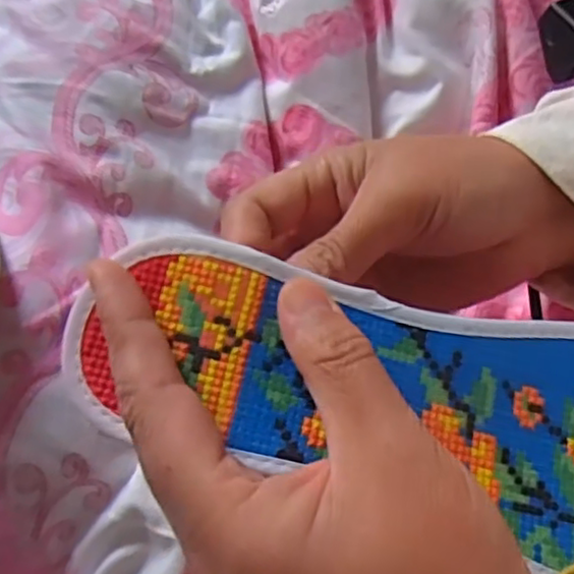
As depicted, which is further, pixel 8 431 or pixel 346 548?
pixel 8 431

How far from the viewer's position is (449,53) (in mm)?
349

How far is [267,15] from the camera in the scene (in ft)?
1.171

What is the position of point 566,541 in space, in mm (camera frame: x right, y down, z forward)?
(82, 74, 205)

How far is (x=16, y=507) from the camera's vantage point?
26.4cm

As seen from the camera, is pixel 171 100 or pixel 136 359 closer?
pixel 136 359

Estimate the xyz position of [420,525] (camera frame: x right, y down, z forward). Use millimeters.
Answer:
(31, 54, 162)

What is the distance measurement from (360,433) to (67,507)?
0.469 ft

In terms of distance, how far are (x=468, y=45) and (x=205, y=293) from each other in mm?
228

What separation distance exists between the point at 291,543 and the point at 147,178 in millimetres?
194

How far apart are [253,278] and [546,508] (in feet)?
0.363

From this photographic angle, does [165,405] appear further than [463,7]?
No

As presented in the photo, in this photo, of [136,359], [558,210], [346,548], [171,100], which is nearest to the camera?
[346,548]

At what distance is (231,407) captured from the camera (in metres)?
0.200

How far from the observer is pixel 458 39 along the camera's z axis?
1.145ft

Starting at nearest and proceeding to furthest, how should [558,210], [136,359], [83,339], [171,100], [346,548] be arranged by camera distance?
[346,548]
[136,359]
[83,339]
[558,210]
[171,100]

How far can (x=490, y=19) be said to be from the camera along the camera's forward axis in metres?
0.334

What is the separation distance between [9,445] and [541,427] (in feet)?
0.601

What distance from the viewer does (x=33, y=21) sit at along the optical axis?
32.8 cm

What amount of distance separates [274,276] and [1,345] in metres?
0.119

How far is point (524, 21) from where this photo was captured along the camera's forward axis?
1.085 feet

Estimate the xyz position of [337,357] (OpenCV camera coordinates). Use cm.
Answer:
(1.4, 1.8, 18.4)

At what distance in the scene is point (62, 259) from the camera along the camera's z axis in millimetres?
278
